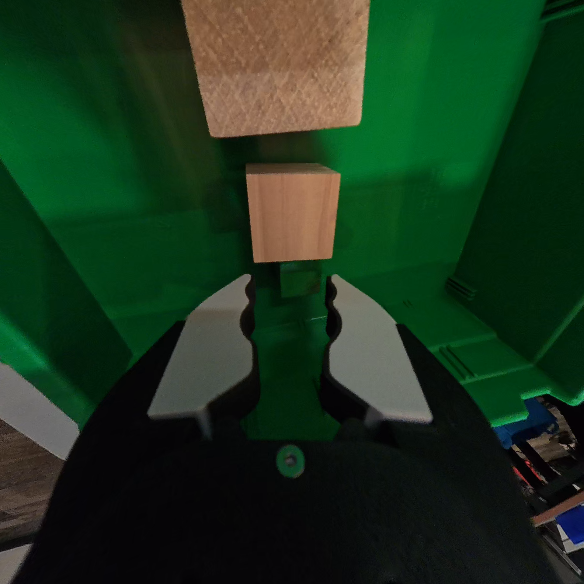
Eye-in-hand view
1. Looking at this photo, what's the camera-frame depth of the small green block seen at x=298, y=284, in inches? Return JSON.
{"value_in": 5.6}
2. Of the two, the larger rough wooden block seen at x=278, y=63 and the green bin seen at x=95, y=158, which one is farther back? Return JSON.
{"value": "green bin"}
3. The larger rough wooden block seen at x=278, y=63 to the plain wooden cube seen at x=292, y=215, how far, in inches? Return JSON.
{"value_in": 1.9}
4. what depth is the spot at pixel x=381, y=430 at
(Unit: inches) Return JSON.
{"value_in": 2.5}
